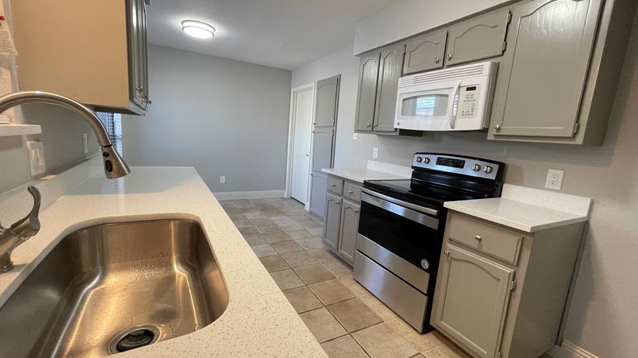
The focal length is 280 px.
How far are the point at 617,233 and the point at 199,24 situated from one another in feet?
13.0

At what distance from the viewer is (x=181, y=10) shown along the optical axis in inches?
115

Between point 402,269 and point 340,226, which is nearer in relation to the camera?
point 402,269

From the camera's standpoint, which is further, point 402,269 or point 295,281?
point 295,281

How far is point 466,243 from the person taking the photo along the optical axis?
163 centimetres

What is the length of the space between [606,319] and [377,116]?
2.07 metres

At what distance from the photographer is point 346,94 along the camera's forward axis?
3782mm

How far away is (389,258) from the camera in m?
2.12

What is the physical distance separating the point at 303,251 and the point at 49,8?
261 cm

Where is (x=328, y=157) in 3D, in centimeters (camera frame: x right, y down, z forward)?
(14, -32, 416)

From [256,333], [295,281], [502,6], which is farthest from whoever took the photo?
[295,281]

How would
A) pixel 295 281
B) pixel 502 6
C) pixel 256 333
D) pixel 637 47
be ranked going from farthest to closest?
pixel 295 281
pixel 502 6
pixel 637 47
pixel 256 333

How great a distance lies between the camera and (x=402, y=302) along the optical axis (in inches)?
79.6

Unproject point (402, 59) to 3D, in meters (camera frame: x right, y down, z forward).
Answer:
(0.71, -1.02, 2.42)

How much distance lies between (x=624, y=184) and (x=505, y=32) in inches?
41.7

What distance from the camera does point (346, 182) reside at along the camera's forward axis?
8.94 feet

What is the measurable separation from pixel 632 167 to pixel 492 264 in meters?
0.88

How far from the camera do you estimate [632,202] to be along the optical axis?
1.49m

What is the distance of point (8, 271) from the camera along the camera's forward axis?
0.56 metres

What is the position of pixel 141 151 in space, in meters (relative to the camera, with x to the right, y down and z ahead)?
(-2.70, -0.42, 4.27)

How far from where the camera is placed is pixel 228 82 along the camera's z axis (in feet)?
15.5

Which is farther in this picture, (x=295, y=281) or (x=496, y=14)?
(x=295, y=281)

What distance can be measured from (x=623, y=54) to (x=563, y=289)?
1.32 metres
